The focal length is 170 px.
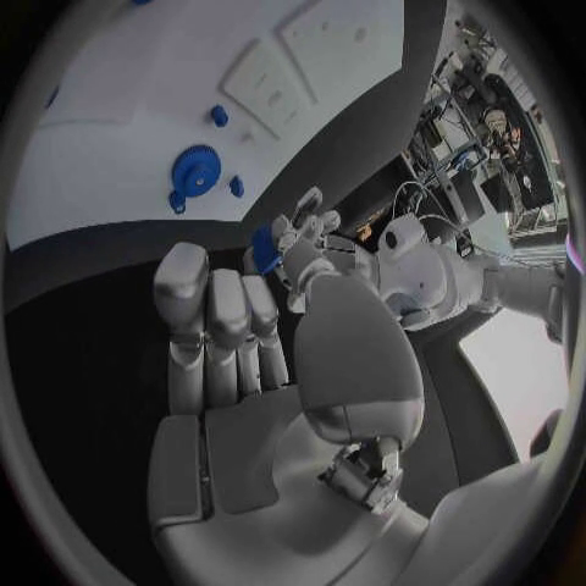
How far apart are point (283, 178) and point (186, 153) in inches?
7.94

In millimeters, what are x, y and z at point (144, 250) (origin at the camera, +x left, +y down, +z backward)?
(239, -55, -208)

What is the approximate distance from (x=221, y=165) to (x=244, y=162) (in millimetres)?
35

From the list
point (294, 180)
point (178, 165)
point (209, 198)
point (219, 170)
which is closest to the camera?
point (178, 165)

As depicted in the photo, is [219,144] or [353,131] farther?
[353,131]

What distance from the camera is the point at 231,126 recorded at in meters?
0.141

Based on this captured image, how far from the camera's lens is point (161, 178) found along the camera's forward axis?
0.136 metres

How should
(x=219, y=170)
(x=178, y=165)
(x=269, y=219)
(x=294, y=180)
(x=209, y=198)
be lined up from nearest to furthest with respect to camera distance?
(x=178, y=165) → (x=219, y=170) → (x=209, y=198) → (x=294, y=180) → (x=269, y=219)

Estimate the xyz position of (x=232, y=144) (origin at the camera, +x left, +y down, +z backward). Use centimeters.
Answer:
(6.8, -14.4, -16.3)

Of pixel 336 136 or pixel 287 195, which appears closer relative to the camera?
pixel 336 136

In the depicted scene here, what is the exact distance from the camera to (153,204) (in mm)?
153

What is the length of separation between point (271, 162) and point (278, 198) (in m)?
0.119

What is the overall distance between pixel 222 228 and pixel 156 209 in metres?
0.163

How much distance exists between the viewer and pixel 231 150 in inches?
6.74

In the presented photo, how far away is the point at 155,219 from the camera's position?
0.570ft

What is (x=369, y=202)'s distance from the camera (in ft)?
3.880

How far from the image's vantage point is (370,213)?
127.5cm

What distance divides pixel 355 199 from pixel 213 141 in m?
1.355

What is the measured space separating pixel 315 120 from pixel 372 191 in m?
1.227

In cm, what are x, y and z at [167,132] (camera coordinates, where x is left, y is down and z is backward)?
(11.4, -12.0, -10.1)

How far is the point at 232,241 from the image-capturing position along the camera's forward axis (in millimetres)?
397

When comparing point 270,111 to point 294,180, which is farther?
point 294,180

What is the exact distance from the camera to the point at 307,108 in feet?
0.536
